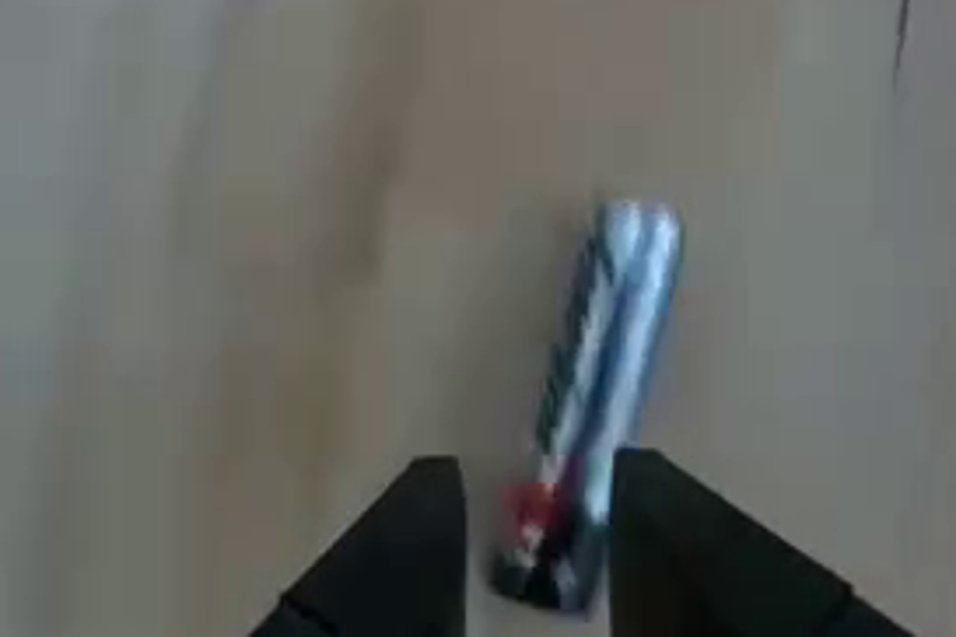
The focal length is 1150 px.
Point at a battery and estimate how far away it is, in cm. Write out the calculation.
Pixel: (548, 561)
Opposite edges: (535, 605), (651, 205)
Span in pixels = √((651 − 535)² + (605 − 205)²) = 416 px
Real span ≈ 5.2 cm
Depth = focal length × real span ÷ span in pixels = 1150 × 5.2 ÷ 416 = 14.4 cm
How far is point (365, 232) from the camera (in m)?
0.144
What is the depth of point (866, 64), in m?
0.150
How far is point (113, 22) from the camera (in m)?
0.141
